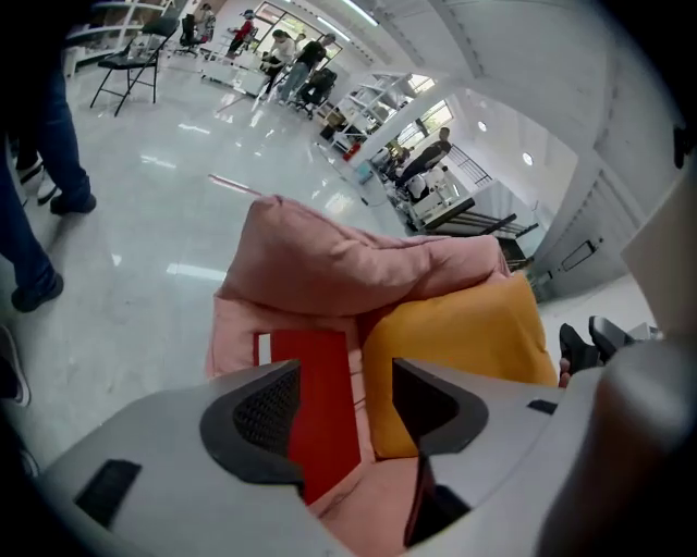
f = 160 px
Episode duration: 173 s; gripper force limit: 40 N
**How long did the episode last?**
The episode lasted 173 seconds.

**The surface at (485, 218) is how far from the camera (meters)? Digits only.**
3.277

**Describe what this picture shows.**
A wide-angle view past two gripper jaws shows soft pink furniture holding a yellow pillow and a flat red object, in a bright white room with a shiny floor and several people in the background.

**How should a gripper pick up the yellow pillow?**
It should pinch a good fold of the soft fabric firmly and lift slowly so it doesn't slip out.

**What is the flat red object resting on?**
It is resting on the pink upholstered seat.

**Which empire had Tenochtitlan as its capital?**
Tenochtitlan was the capital of the Aztec Empire.

